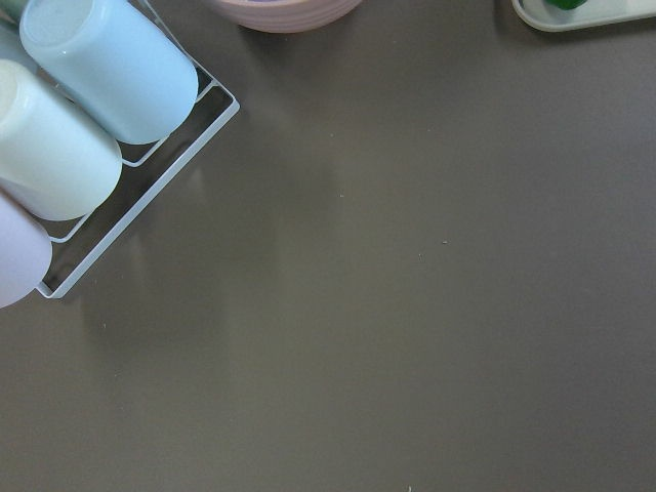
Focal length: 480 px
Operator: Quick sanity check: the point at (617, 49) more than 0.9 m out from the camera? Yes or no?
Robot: No
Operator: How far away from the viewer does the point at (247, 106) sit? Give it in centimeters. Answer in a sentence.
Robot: The point at (247, 106) sits 40.3 cm from the camera.
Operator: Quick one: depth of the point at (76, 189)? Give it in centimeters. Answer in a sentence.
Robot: From the lens, the point at (76, 189) is about 29.3 cm away.
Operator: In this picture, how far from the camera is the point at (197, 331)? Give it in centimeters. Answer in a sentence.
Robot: In this image, the depth of the point at (197, 331) is roughly 38.7 cm.
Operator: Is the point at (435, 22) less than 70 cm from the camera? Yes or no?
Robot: Yes
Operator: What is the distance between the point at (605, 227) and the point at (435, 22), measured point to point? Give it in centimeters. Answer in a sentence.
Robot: The estimated distance from the point at (435, 22) to the point at (605, 227) is 21.5 cm.
